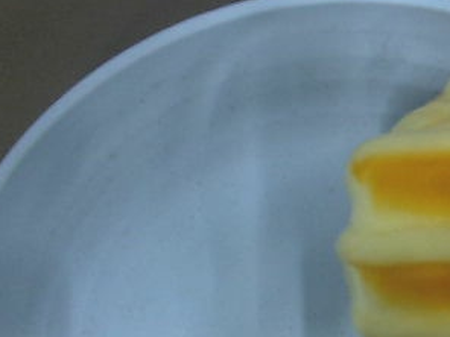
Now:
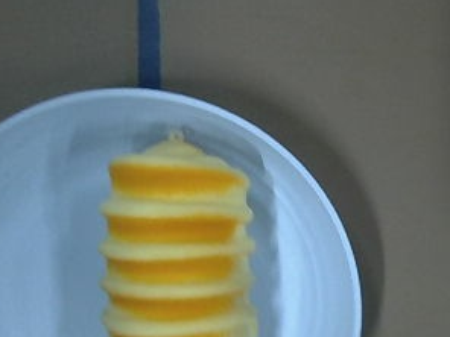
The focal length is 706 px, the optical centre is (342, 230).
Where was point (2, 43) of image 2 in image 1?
out of view
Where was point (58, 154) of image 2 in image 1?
[201, 115]
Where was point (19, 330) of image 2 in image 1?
out of view
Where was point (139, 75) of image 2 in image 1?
out of view
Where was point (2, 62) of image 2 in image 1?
out of view
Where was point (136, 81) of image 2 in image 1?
out of view
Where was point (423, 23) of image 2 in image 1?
out of view
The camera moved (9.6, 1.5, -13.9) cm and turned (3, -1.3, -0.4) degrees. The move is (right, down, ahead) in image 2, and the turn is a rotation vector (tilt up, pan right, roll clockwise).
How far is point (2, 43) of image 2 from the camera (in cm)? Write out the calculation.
In image 1: out of view, so can't triangulate
Depth ≈ 30.6 cm
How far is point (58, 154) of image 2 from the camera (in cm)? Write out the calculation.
In image 1: (201, 115)
Lens distortion: small
Corrected for the turn = (201, 115) rotated by (-3, 1.3, 0.4) degrees = (219, 152)
Disparity in x = 219 - 58 = 161 px
Pixels from centre = 219 - 342 = -123 px
Depth = (focal length * move right - pixels from centre * move ahead) / disparity = (706 * 9.6 - (-123) * (-13.9)) / 161 = (6777.6 - 1709.7) / 161 = 5067.9 / 161 = 31.5 cm
